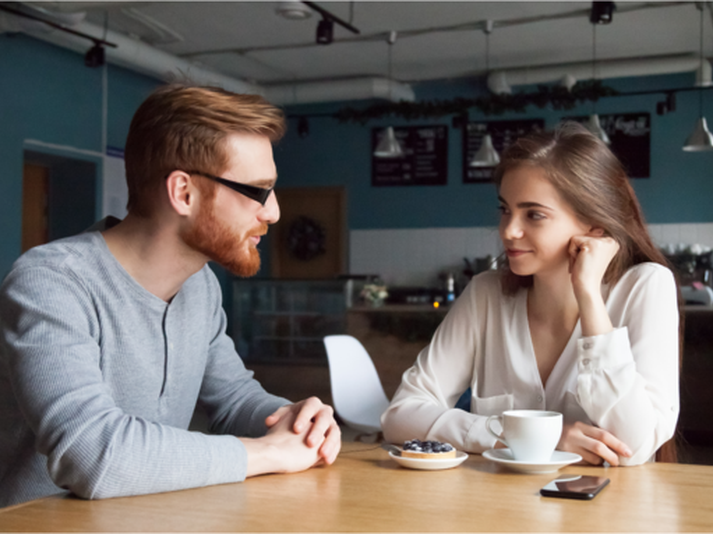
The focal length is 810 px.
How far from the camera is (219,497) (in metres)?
1.10

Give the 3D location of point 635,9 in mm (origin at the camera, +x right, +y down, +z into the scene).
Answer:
(2158, -1996, 6186)

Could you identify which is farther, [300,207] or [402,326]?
[300,207]

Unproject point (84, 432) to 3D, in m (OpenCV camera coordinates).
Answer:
(-0.38, 0.23, 1.13)

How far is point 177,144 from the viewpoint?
144 centimetres

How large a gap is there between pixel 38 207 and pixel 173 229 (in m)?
6.53

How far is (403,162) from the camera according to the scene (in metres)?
8.58

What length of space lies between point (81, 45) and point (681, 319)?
20.3ft

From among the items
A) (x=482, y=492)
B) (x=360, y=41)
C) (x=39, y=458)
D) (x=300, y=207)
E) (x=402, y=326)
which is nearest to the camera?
(x=482, y=492)

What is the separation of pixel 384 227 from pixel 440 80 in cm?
166

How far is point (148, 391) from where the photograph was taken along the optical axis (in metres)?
1.44

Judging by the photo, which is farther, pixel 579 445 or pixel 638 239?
pixel 638 239

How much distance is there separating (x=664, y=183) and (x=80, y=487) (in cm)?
734

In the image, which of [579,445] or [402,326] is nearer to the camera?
[579,445]

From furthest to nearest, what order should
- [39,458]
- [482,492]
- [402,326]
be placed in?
[402,326] > [39,458] > [482,492]

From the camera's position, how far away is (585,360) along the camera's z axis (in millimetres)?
1489

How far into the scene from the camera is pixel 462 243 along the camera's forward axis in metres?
8.33

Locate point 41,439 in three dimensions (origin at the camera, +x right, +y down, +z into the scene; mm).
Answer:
(-448, 246, 1160)

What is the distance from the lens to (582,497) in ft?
3.52

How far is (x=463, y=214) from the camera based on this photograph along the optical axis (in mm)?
8348

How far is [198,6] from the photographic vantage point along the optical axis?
6.30 metres

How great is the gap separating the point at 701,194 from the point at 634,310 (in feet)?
21.0

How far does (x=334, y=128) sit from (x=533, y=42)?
2555mm
